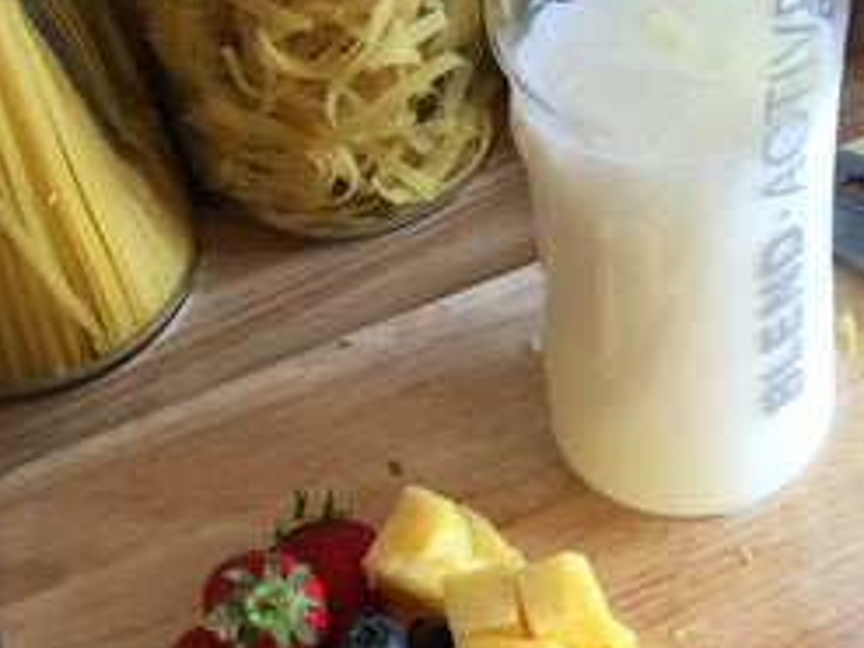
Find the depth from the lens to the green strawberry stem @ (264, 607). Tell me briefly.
Depth: 0.491 metres.
